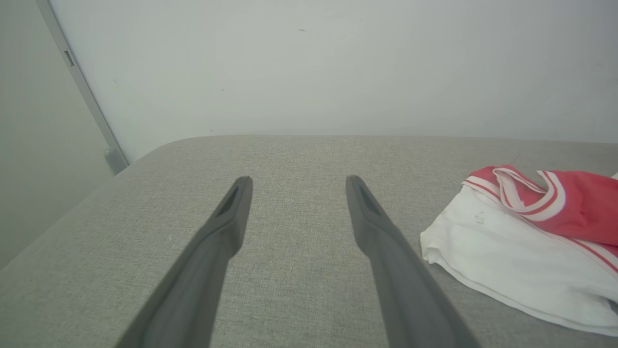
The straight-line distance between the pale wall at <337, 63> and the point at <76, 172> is 75.3cm.
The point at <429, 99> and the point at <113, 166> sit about 92.5cm from each other.
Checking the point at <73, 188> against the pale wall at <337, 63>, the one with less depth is the pale wall at <337, 63>.
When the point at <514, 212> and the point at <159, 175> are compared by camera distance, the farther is the point at <159, 175>.
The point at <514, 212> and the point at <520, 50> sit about 42.6cm from each other.
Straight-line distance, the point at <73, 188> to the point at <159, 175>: 50.4cm.
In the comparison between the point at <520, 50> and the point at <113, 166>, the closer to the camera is the point at <520, 50>.
